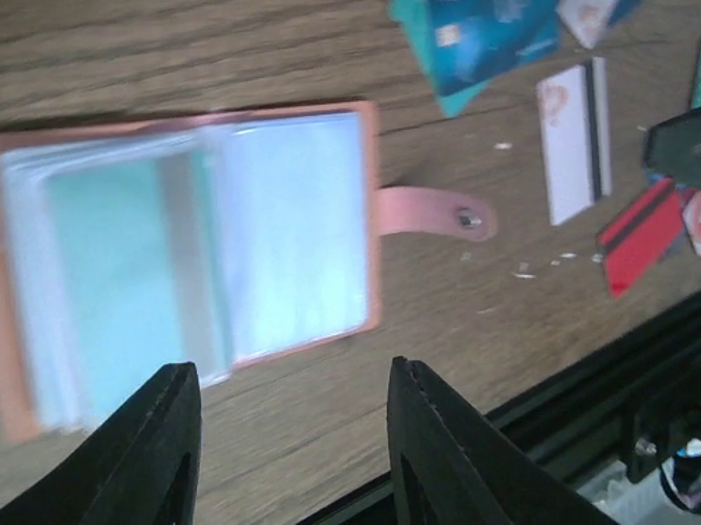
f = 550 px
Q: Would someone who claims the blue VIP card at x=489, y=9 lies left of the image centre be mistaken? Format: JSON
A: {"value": "yes"}
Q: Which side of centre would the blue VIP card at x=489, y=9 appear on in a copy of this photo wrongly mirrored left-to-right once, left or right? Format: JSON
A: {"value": "left"}
